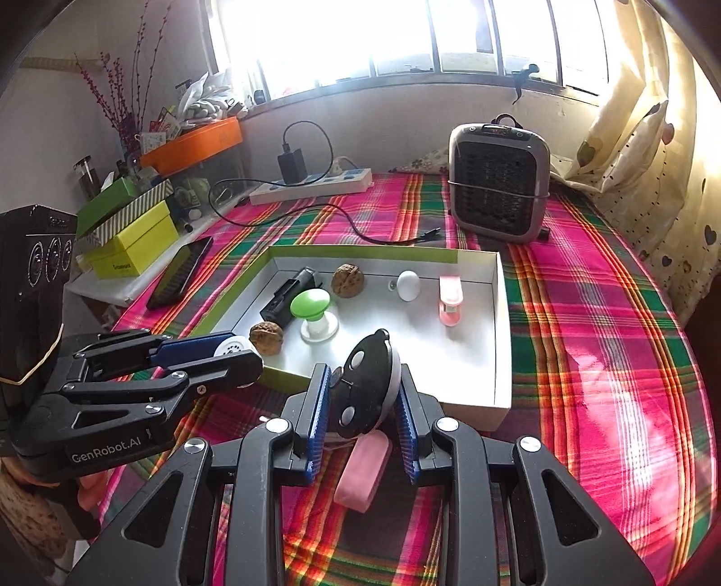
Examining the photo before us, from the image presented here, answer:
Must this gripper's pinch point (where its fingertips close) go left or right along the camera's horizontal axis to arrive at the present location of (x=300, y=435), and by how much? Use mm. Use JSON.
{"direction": "left", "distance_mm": 18}

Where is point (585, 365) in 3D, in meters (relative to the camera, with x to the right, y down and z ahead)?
(0.176, 0.049, 0.157)

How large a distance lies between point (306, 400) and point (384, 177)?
519 millimetres

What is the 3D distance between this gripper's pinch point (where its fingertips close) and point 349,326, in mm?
105

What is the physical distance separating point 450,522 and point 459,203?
312 millimetres

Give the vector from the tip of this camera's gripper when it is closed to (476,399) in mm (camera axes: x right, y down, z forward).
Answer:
(77, 27, 34)

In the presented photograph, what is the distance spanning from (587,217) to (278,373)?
47.8cm

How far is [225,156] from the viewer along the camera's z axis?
0.575m

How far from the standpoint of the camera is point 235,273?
13.33 inches

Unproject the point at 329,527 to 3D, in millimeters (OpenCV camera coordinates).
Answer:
(-16, 128, 119)

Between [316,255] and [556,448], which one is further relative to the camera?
[316,255]

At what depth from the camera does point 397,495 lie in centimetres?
12.9

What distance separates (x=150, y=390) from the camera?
0.290ft

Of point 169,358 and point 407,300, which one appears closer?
point 169,358

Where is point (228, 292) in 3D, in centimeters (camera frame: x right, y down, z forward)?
(-12.3, -1.0, 24.4)

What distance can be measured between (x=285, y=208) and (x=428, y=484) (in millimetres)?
497

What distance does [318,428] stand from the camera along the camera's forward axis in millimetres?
81

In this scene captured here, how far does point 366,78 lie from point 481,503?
0.671 m

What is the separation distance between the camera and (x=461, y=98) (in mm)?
426

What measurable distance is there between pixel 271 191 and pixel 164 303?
313 millimetres

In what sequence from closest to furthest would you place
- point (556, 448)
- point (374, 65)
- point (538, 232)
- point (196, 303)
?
point (556, 448) < point (538, 232) < point (196, 303) < point (374, 65)

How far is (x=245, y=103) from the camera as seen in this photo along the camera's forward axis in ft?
1.772

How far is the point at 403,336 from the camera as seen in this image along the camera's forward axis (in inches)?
8.43

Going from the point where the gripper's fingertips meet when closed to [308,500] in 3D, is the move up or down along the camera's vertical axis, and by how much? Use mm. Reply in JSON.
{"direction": "down", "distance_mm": 81}

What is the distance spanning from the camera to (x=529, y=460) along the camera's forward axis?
0.184ft

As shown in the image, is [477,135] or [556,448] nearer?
[556,448]

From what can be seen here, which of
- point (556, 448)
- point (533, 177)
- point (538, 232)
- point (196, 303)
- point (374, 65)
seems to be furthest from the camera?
point (374, 65)
